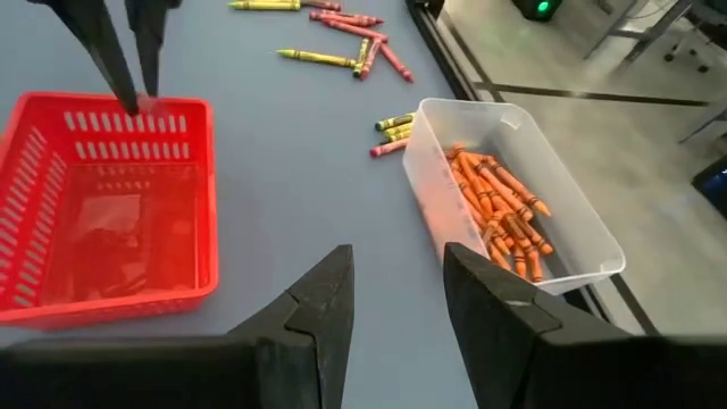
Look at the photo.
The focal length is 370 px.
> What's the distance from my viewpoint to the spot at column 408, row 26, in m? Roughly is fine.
0.55 metres or so.
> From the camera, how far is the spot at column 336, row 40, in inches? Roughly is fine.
Somewhere near 19 inches.
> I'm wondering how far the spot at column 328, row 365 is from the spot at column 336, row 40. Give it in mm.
About 467 millimetres, straight-line.
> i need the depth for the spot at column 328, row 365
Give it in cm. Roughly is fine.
7 centimetres, roughly.
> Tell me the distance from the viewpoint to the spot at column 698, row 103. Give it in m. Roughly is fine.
Depth: 2.86 metres.
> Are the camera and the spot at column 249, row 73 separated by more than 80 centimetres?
nope
